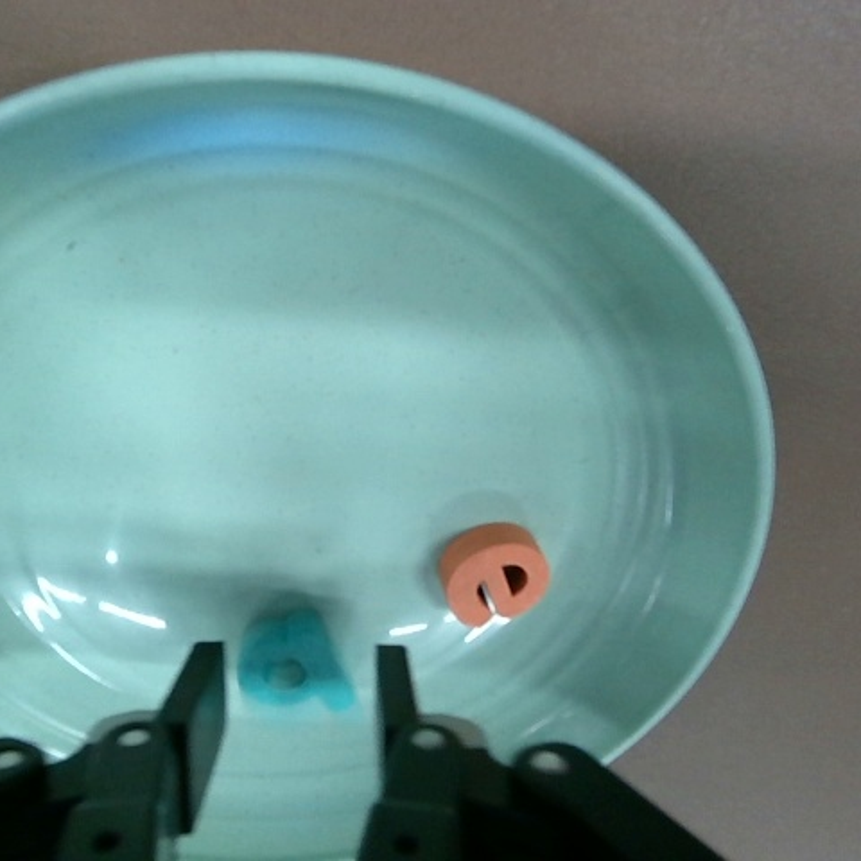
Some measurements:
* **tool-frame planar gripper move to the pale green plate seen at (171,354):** left: 2 cm and up: 8 cm
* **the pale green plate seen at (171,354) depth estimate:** 14 cm
